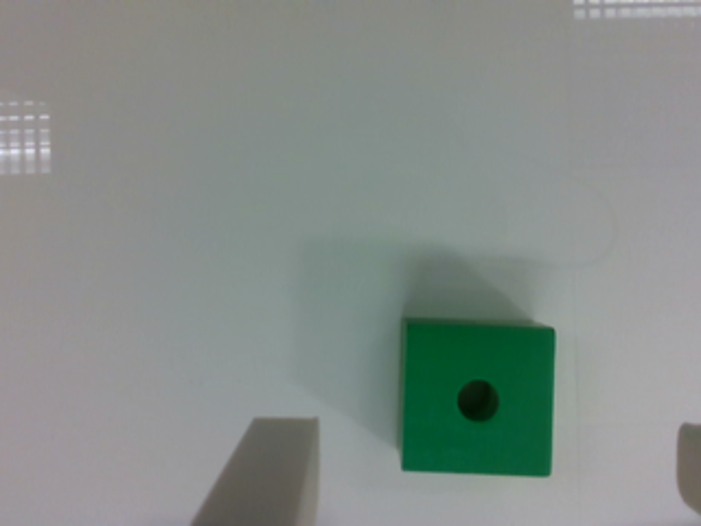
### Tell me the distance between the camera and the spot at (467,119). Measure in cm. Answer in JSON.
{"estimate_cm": 30}

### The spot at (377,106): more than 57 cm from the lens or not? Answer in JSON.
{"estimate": false}

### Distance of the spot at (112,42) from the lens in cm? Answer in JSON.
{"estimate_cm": 30}

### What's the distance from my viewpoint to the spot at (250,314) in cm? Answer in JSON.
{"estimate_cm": 30}

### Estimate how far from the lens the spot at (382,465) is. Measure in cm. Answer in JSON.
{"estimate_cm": 30}

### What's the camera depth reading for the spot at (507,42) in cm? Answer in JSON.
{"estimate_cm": 30}

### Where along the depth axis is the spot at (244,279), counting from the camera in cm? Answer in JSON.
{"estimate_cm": 30}

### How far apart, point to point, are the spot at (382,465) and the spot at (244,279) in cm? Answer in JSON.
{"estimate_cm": 10}

